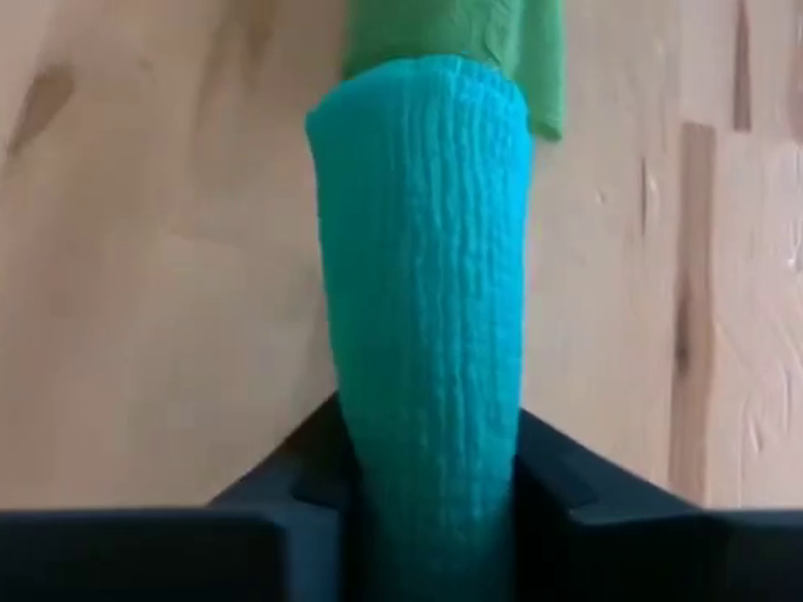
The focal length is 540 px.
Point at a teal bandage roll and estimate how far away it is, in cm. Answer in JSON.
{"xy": [425, 285], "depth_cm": 6.8}
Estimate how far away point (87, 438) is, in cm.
12.2
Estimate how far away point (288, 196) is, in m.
0.138
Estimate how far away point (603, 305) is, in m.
0.135
